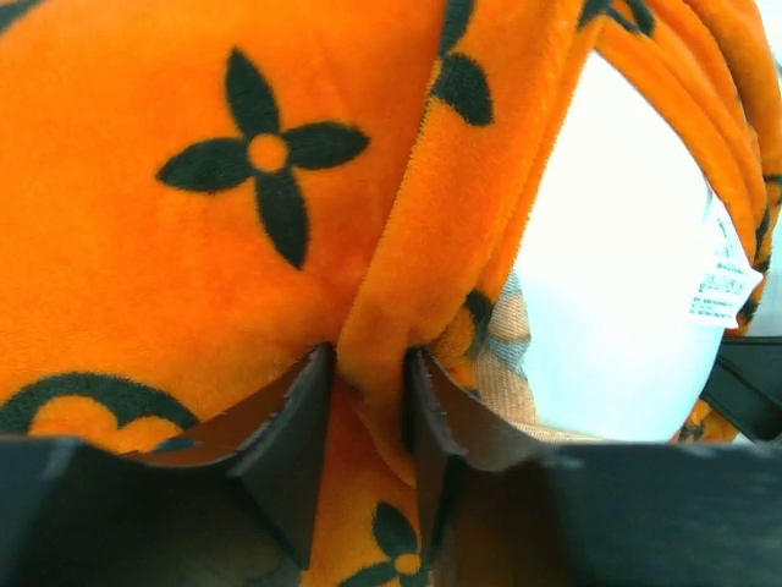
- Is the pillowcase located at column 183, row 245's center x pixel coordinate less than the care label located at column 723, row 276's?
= yes
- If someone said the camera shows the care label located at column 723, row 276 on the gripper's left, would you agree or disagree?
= disagree
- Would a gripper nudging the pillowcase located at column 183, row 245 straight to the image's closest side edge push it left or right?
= left
